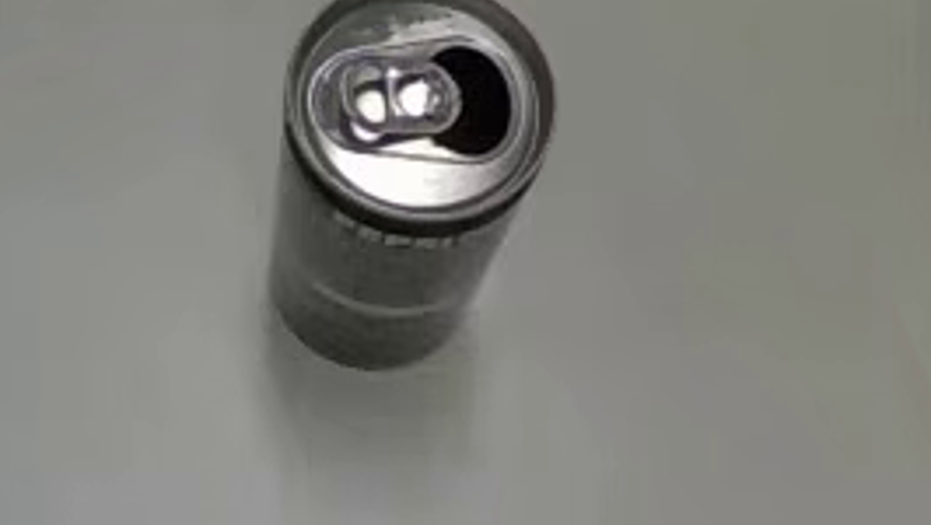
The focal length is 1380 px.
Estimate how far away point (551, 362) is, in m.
0.349
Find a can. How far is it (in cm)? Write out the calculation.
Position in the image: (407, 183)
Edge pixels: (281, 164), (529, 185)
Size in pixels = sqrt((529 - 281)^2 + (185 - 164)^2) = 249 px
True size ≈ 4.7 cm
Distance = focal length * true size / size in pixels = 1380 * 4.7 / 249 = 26.0 cm
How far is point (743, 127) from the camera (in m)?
0.383
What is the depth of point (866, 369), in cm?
36.1
